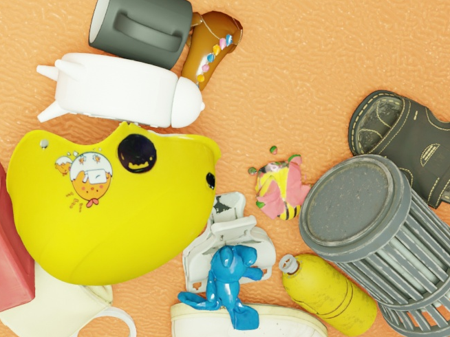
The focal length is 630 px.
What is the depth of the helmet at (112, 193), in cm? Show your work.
Opposite edges: (7, 192), (215, 192)
Physical size ≈ 22.6 cm
Size in the image = 215 − 7 = 208 px
Depth = focal length × physical size / size in the image = 630 × 22.6 / 208 = 68.5 cm
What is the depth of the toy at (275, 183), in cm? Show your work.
Opposite edges: (273, 161), (290, 219)
Physical size ≈ 7.8 cm
Size in the image = √((290 − 273)² + (219 − 161)²) = 60 px
Depth = focal length × physical size / size in the image = 630 × 7.8 / 60 = 81.9 cm
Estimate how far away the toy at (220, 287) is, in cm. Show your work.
Opposite edges: (179, 300), (256, 250)
Physical size ≈ 11.5 cm
Size in the image = √((256 − 179)² + (300 − 250)²) = 92 px
Depth = focal length × physical size / size in the image = 630 × 11.5 / 92 = 78.8 cm
